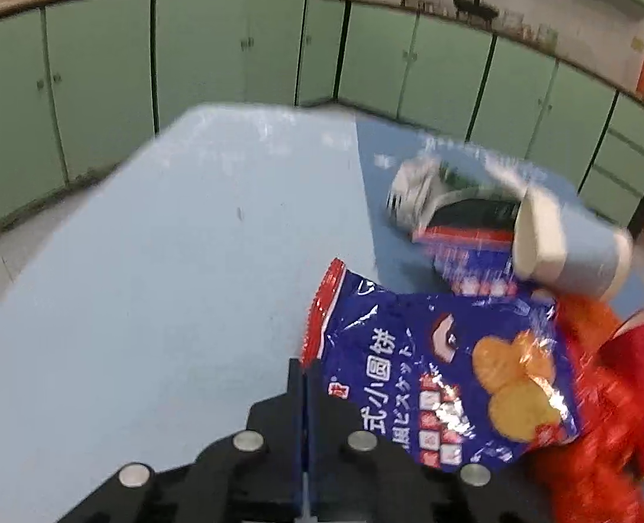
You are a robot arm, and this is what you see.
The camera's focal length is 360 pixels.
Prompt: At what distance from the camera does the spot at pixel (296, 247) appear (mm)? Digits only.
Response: 234

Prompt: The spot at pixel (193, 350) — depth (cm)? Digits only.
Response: 16.4

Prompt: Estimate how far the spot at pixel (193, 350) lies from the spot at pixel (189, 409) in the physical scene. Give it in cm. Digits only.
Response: 3.2

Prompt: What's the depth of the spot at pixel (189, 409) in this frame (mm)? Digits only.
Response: 140

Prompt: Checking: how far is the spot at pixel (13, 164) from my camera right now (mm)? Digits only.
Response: 883

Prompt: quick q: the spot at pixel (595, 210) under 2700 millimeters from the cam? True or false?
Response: True.

